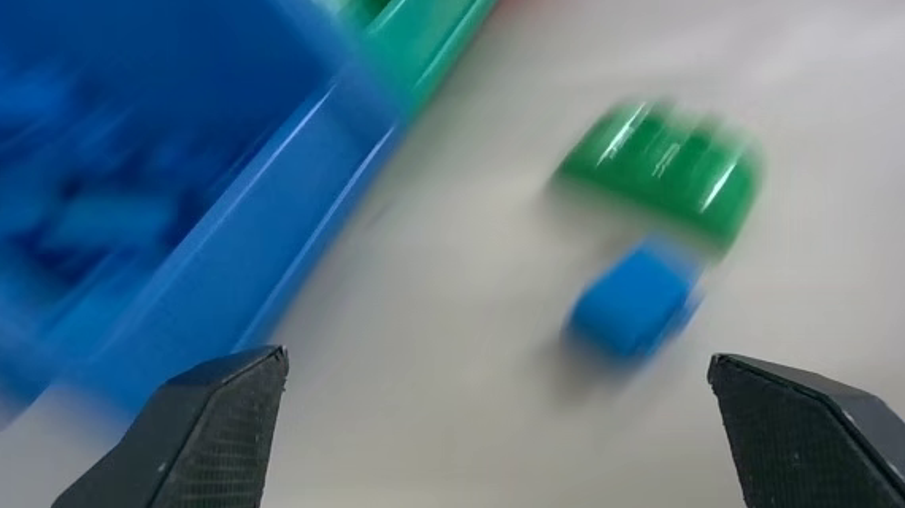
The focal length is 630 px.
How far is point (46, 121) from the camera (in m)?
0.219
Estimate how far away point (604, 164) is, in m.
0.209
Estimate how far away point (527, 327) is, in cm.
18.0
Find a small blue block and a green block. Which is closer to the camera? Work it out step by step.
Small blue block: pixel (639, 302), depth ≈ 16.7 cm
Green block: pixel (688, 172), depth ≈ 19.8 cm
Comparison: 16.7 < 19.8
Answer: small blue block
